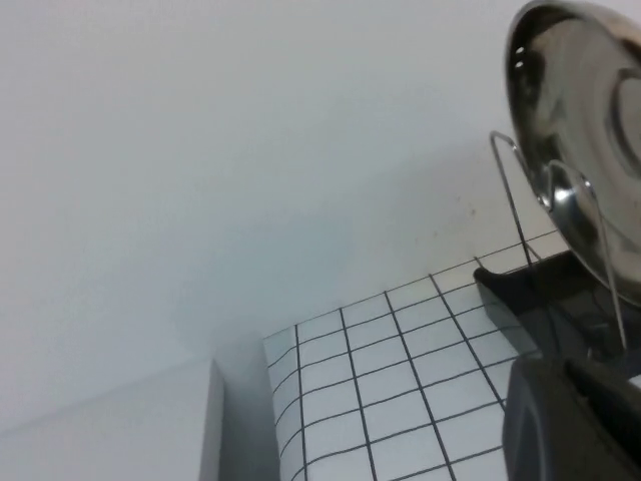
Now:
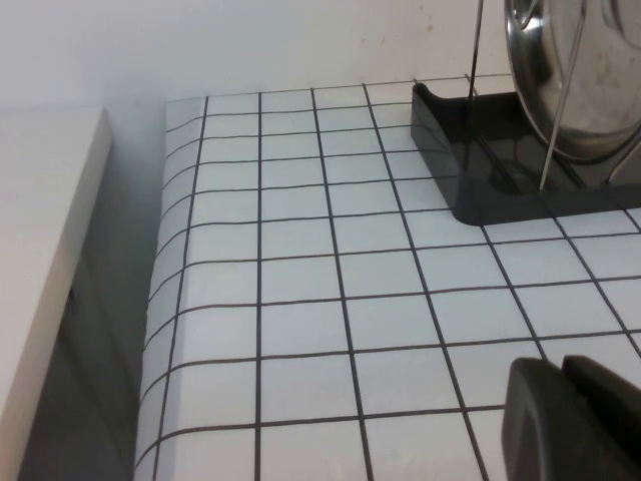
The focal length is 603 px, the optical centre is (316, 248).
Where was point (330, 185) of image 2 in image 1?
[424, 388]
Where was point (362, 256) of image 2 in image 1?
[474, 459]
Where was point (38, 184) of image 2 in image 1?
[171, 453]
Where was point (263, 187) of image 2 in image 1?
[364, 405]
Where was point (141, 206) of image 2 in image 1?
[261, 436]
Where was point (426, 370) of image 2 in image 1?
out of view
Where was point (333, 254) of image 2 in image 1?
[444, 463]
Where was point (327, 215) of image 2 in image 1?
[429, 422]
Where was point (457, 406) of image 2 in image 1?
out of view
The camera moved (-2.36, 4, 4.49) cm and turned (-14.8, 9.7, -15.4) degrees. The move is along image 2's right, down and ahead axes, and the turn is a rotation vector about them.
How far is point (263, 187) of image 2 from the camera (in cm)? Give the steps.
Match in image 1: (364, 405)
Lens distortion: small
Without the rotation = (364, 405) rotated by (14.8, -9.7, 15.4) degrees = (241, 241)
Shift in y = 241 − 187 = 54 px
Pixels from centre = 241 − 248 = -7 px
Depth = (focal length × move down − pixels from centre × move ahead) / shift = (603 × 4 − (-7) × 4.49) / 54 = (2412 − (-31.43)) / 54 = 2443.43 / 54 = 45.2 cm
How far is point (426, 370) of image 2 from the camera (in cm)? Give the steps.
Match in image 1: out of view, so can't triangulate
Estimated depth ≈ 32.6 cm
